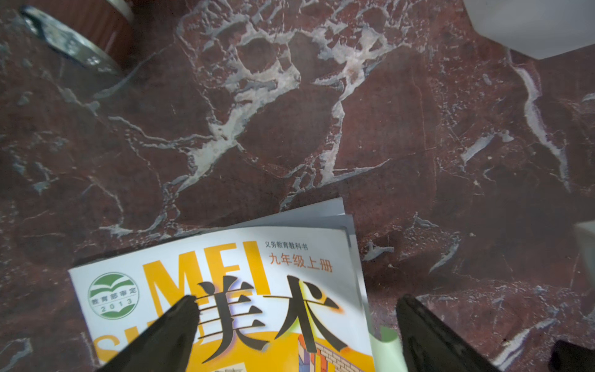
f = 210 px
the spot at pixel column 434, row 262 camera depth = 17.0cm
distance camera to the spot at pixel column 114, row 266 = 13.6cm
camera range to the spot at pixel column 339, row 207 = 15.5cm
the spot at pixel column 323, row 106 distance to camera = 14.9cm
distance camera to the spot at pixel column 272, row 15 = 14.0cm
